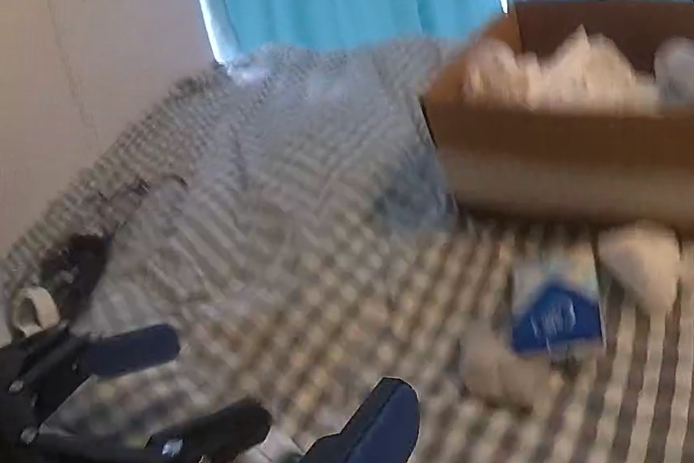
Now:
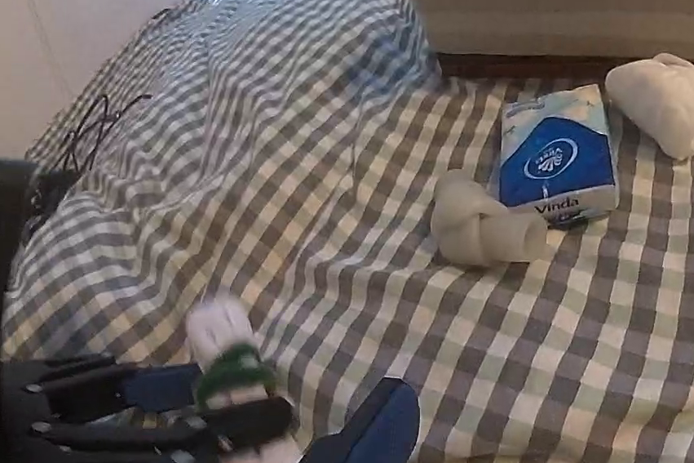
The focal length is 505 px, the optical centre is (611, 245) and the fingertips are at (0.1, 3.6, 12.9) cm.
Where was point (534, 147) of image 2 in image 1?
[540, 307]
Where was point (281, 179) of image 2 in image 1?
[325, 306]
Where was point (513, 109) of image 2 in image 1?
[522, 265]
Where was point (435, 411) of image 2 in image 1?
out of view
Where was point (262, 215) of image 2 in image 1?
[309, 335]
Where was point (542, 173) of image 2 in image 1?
[547, 334]
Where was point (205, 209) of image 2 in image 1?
[255, 322]
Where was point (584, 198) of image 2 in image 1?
[577, 344]
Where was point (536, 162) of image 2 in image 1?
[541, 321]
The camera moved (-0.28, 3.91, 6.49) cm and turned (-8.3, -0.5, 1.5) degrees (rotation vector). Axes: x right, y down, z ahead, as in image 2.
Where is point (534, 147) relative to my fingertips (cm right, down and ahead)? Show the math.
Match in image 1: (540, 307)
Lens distortion: small
With the camera's turn undone = (540, 307) rotated by (8.3, 0.5, -1.5) degrees = (546, 235)
Parallax in y = 235 - 147 = 88 px
Pixels from centre = 235 - 245 = -10 px
Depth = (focal length * move down - pixels from centre * move ahead) / parallax = (505 * 3.91 - (-10) * 6.49) / 88 = (1974.55 - (-64.9)) / 88 = 2039.45 / 88 = 23.2 cm
Right of the camera = (x - centre x) * depth / focal length = (534 - 611) * 23.2 / 505 = -3.5 cm
Down from the camera = (y - centre y) * depth / focal length = (147 - 245) * 23.2 / 505 = -4.5 cm
Offset = (right, down, depth) - fingertips = (-3.5, -4.5, 23.2) - (0.1, 3.6, 12.9) = (-3.6, -8.1, 10.3) cm
Is that point where the fingertips would close? no
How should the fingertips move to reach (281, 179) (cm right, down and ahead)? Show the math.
Match in image 1: (325, 306)
Lens distortion: too large to triangulate
Depth by eye ~ 23.4 cm
Right of the camera ~ -18.2 cm
Down from the camera ~ -3.7 cm
Offset = (right, down, depth) - fingertips = (-18.2, -3.7, 23.4) - (0.1, 3.6, 12.9) = (-18.3, -7.3, 10.5) cm
Is that point where the fingertips would close? no
